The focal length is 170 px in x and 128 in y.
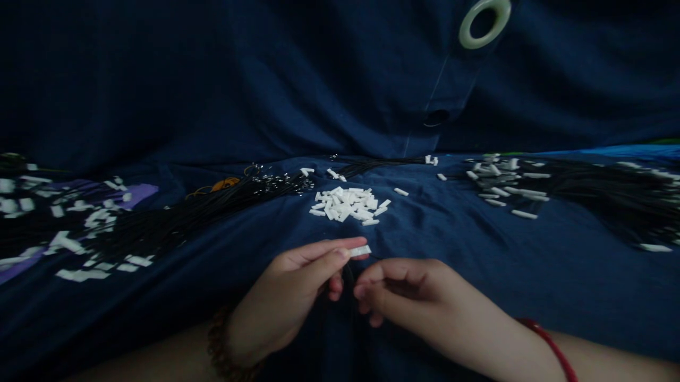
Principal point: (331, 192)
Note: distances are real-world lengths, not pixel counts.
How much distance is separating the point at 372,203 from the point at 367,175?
0.12 m

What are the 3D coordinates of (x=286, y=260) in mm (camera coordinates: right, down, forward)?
(-42, 85, 158)

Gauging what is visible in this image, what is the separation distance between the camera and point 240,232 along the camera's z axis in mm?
271

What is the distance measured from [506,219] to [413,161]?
24.7 cm

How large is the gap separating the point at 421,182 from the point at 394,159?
11.8 centimetres

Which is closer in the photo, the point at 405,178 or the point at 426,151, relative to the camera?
the point at 405,178

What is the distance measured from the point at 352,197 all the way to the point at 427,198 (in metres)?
0.15

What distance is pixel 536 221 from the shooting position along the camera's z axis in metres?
0.28

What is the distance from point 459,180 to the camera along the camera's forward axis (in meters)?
0.39

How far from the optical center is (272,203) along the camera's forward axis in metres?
0.34

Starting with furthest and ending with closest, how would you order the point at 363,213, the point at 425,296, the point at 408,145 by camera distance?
the point at 408,145 → the point at 363,213 → the point at 425,296

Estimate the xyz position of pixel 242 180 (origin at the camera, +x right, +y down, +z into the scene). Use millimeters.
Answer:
(-181, -34, 346)

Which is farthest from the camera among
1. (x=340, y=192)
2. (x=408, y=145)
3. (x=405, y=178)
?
(x=408, y=145)

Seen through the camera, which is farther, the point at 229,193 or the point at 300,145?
the point at 300,145

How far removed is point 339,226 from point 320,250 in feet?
0.42

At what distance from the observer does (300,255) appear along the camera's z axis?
161 mm

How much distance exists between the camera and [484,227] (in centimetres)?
27.4

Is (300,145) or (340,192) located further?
(300,145)

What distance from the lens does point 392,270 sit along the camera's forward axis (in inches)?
5.70

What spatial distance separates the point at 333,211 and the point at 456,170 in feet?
1.13

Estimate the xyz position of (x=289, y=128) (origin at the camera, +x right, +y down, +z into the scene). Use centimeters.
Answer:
(-9.6, -19.6, 38.8)

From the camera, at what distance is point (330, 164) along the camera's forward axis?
1.444 ft

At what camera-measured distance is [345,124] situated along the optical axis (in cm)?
39.2
